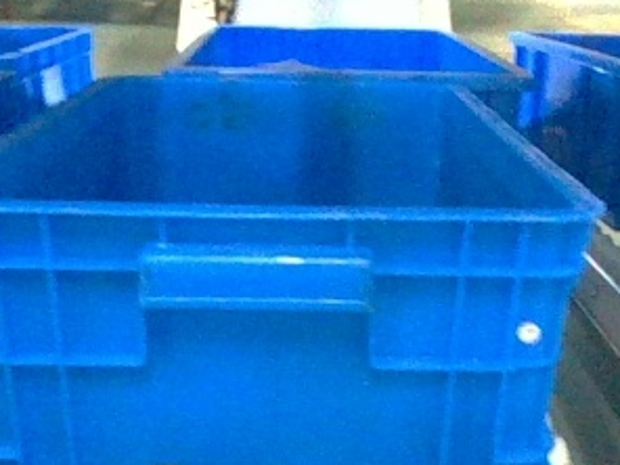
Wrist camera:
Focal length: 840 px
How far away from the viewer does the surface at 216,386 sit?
40.6 cm

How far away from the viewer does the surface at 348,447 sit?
42.1 cm

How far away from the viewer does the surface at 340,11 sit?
143.7 cm

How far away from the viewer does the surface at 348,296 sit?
37.5 cm

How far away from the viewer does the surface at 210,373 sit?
40.3 cm

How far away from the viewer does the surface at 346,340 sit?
39.7 cm

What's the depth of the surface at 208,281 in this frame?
37.3 cm

